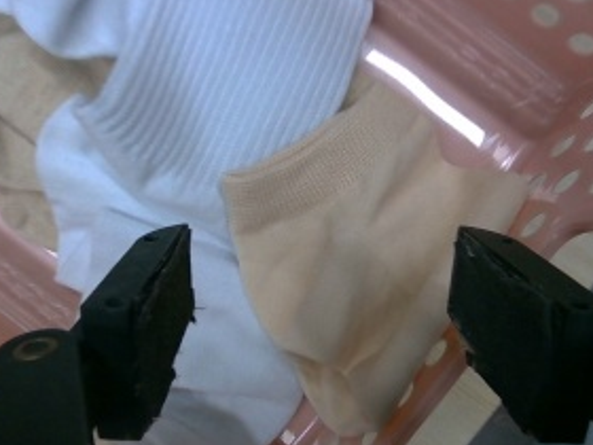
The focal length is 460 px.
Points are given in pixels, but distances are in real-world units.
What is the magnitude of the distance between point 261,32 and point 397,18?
53 millimetres

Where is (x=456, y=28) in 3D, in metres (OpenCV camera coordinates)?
(0.056, -0.068, 0.163)

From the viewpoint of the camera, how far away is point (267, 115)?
145mm

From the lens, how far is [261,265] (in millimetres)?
147

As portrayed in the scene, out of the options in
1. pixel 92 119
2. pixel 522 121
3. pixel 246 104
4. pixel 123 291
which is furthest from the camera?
pixel 522 121

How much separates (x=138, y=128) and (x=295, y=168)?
48mm

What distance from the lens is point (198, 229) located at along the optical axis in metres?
0.15

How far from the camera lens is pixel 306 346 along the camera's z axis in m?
0.13

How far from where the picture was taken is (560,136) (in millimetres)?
152

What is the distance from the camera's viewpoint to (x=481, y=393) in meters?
0.17

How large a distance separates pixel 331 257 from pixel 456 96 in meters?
0.08

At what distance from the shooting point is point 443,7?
16.3cm

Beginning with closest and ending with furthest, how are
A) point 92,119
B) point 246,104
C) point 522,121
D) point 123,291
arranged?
point 123,291
point 92,119
point 246,104
point 522,121

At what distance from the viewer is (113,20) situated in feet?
0.45

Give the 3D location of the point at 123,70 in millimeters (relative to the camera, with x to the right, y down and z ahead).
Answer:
(-49, -43, 128)

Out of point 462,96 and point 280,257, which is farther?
point 462,96

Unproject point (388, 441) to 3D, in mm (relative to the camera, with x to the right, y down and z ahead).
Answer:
(24, 58, 121)

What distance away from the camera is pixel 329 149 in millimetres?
143

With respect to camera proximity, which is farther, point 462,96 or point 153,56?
point 462,96

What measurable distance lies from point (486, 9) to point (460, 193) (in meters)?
0.06

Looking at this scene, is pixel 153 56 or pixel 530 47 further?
pixel 530 47

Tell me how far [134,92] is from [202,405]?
106mm

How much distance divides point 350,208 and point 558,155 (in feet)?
0.22
